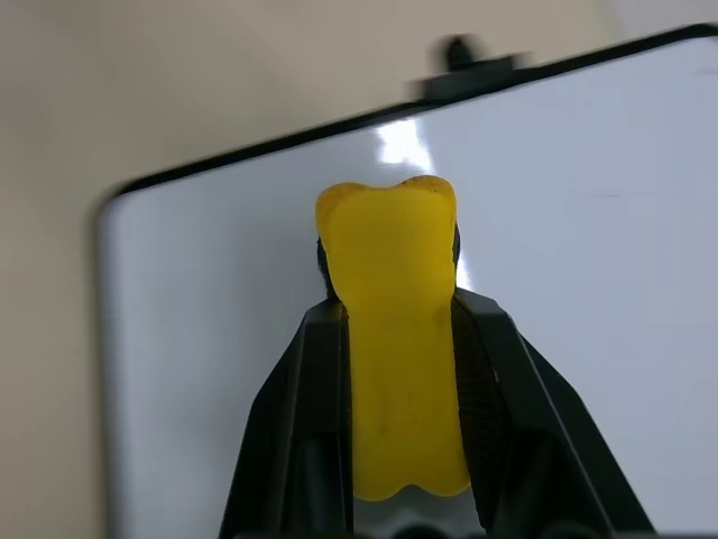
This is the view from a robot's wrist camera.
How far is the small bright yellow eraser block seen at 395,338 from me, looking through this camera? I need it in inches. about 3.5 inches
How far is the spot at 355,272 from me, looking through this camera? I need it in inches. about 3.7 inches
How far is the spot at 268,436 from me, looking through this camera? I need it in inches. about 2.5 inches
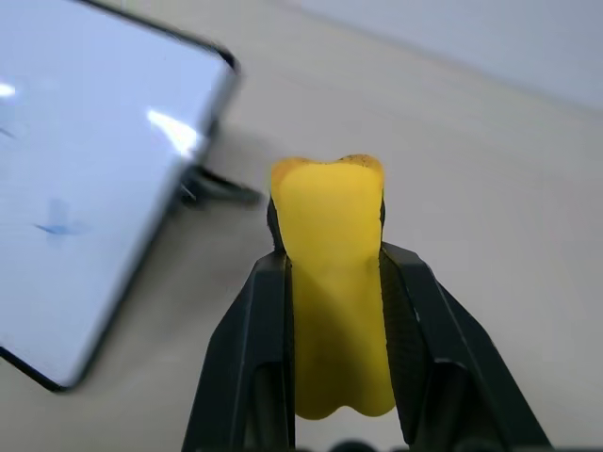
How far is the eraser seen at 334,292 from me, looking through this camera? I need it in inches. about 3.5 inches
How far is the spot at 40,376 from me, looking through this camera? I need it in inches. about 7.1 inches
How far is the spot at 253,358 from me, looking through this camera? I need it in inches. about 2.4 inches
